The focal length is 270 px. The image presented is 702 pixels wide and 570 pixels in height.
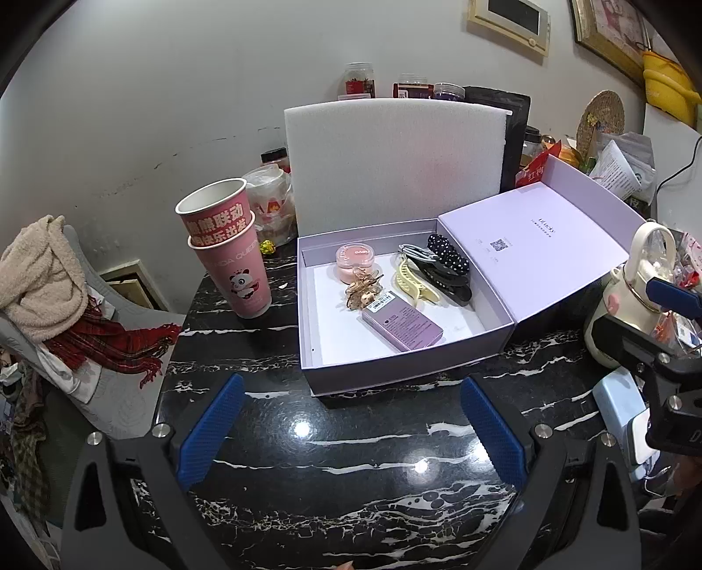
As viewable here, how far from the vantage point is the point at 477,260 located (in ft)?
1.019

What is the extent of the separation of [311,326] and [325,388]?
94 mm

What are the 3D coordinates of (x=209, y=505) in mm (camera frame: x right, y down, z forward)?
(-141, 210, 182)

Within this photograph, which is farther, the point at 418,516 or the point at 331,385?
the point at 331,385

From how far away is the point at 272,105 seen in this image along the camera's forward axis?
46.1cm

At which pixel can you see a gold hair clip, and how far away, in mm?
(361,291), 343 mm

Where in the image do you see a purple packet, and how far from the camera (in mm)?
[402,322], 309 mm

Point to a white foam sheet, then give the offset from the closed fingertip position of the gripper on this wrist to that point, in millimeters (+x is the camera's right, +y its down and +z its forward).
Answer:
(395, 162), offset (68, -237, 234)

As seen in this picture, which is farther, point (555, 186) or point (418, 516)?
point (555, 186)

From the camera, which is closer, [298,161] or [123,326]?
[298,161]

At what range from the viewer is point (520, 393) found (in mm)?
242

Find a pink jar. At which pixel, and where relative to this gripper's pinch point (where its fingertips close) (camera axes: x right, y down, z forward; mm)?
[354, 261], offset (7, -83, 241)

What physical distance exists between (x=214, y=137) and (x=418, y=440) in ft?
2.276

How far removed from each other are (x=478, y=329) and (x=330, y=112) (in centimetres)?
36.5

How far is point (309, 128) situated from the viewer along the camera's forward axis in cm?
34.6

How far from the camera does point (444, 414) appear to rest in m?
0.243

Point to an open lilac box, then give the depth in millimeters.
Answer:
(351, 373), 247 millimeters

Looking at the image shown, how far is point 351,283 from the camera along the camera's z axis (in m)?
0.353

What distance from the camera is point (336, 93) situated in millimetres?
453

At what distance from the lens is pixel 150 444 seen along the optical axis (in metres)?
0.055

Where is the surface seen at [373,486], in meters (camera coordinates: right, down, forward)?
(0.022, 0.172, 0.200)

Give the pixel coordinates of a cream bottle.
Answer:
(632, 289)

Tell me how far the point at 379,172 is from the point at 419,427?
13.70 inches
